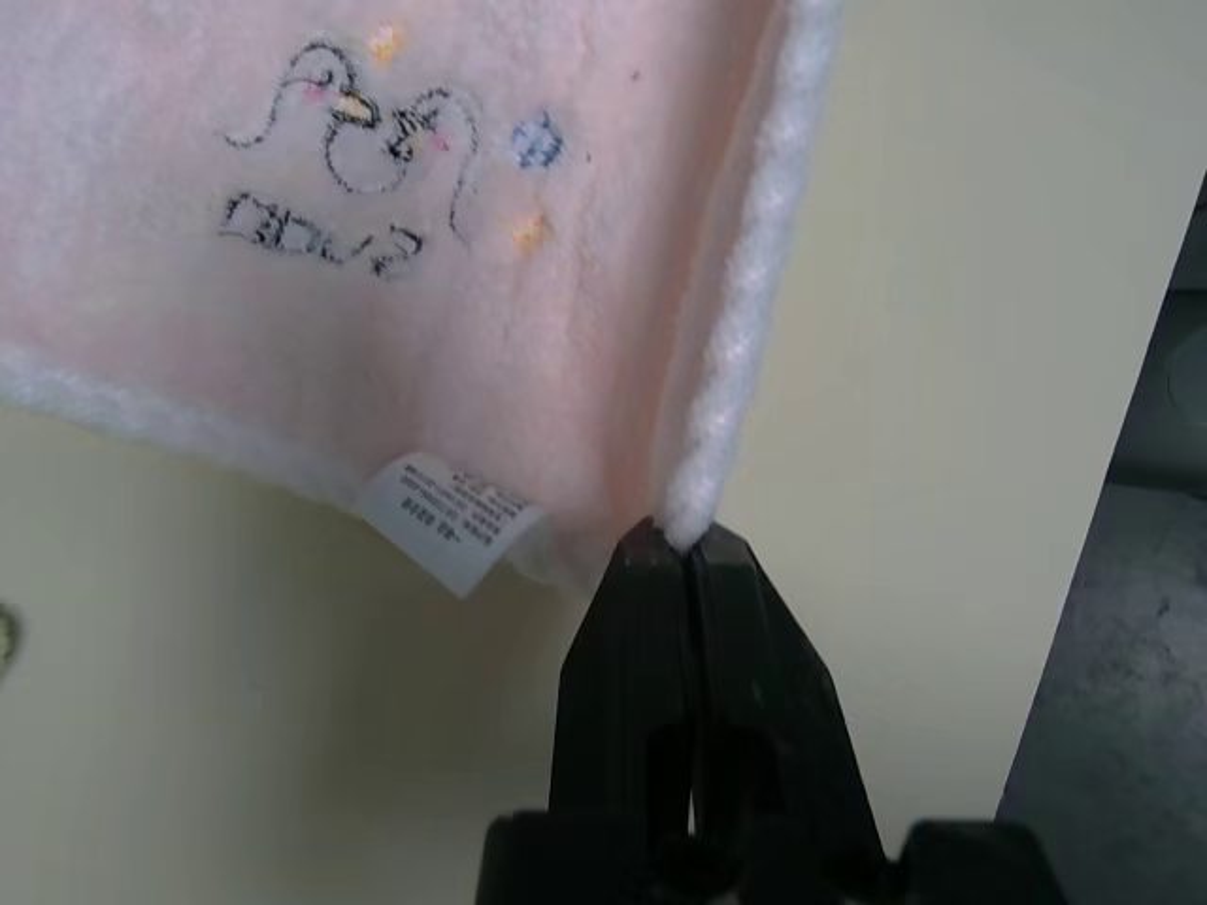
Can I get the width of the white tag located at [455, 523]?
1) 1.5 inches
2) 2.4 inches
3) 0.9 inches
3) 0.9 inches

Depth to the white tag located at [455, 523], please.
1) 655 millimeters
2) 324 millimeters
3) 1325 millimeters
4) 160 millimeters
4) 160 millimeters

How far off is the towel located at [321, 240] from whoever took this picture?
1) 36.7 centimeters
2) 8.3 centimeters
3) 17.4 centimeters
3) 17.4 centimeters

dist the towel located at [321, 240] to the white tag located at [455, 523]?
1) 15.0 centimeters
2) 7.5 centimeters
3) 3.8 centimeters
2) 7.5 centimeters

